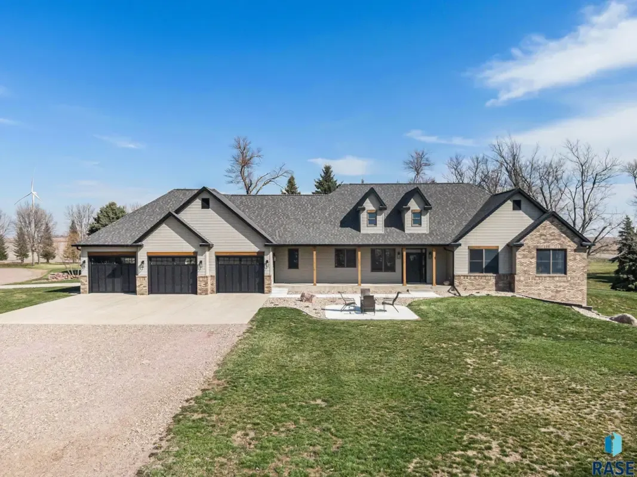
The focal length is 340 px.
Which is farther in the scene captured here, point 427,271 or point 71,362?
point 427,271

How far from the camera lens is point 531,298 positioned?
62.6ft

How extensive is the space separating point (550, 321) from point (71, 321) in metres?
20.5

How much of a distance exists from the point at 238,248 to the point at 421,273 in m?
12.4

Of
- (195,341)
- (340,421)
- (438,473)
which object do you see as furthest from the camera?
(195,341)

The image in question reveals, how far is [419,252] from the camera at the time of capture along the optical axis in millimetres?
23219

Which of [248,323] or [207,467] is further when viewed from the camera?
[248,323]

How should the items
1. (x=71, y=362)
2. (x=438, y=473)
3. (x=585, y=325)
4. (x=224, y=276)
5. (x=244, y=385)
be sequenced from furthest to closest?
(x=224, y=276), (x=585, y=325), (x=71, y=362), (x=244, y=385), (x=438, y=473)

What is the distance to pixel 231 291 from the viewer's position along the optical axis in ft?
69.4

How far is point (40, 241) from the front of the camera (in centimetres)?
6147

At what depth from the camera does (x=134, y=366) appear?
9.32 meters

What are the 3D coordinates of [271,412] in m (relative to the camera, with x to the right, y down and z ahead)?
(-0.93, 3.48, 6.74)

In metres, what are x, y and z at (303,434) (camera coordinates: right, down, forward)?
(-0.26, 3.48, 5.98)

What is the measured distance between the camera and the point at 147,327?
44.2 ft

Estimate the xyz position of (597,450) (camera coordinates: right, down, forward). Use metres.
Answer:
(4.64, 3.52, 5.61)

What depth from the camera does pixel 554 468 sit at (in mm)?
5164

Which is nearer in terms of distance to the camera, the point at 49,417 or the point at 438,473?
the point at 438,473

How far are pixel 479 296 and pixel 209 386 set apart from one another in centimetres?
1642

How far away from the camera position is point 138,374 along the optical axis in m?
8.79

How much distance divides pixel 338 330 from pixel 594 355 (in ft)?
26.3

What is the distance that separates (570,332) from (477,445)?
10.1 m

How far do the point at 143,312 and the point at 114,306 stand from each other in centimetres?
258

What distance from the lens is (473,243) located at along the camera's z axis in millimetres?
21250
